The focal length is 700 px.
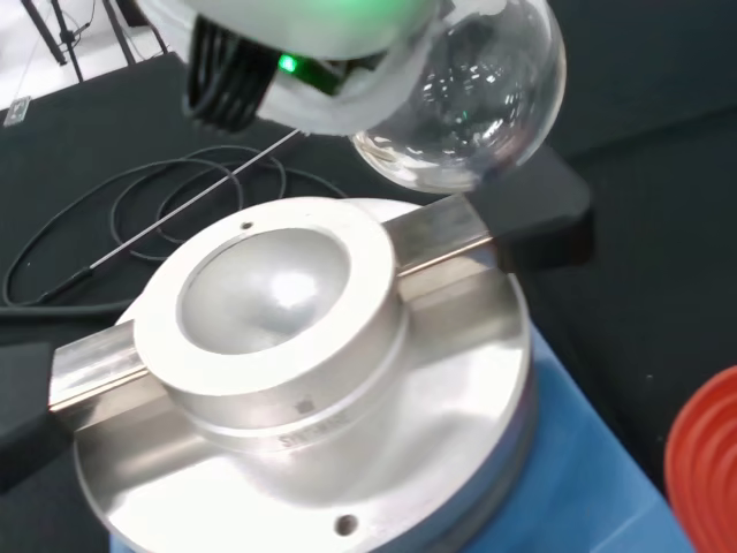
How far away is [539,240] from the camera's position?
0.200 metres

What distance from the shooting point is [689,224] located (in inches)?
13.41

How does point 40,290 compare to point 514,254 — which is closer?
point 514,254

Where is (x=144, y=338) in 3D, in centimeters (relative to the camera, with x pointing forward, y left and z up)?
(19.7, 6.3, -1.7)

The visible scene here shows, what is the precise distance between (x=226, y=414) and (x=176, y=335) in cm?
2.7

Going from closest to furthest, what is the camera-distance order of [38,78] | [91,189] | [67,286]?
[67,286] < [91,189] < [38,78]

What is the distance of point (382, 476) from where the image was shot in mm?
182

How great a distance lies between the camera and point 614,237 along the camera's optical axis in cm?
34.6

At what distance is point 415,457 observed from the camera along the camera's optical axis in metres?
0.183

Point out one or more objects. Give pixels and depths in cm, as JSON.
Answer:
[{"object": "round metal block", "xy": [271, 294], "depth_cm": 21.5}]

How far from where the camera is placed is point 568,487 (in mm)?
201

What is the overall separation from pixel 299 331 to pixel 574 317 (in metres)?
0.154

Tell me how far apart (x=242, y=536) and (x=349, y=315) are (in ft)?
0.203

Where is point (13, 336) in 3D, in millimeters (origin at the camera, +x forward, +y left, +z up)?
(429, 217, -36)

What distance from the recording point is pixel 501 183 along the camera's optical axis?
21.3cm

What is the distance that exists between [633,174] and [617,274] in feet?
0.257

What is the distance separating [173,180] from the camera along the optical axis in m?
0.515

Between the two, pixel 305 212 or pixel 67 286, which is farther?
pixel 67 286
